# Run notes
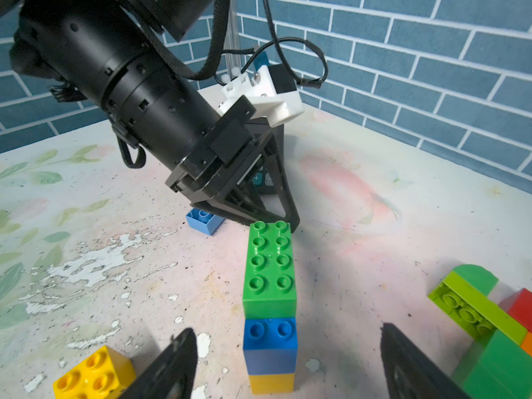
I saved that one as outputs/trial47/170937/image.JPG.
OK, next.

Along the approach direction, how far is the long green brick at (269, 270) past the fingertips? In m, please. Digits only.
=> 0.042
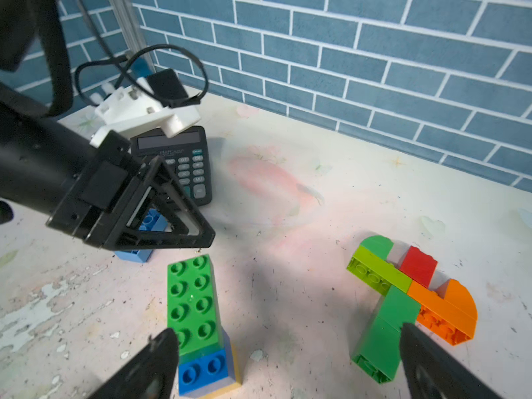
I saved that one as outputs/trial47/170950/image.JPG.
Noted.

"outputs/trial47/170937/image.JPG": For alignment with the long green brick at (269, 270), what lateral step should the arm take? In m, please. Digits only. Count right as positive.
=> -0.009
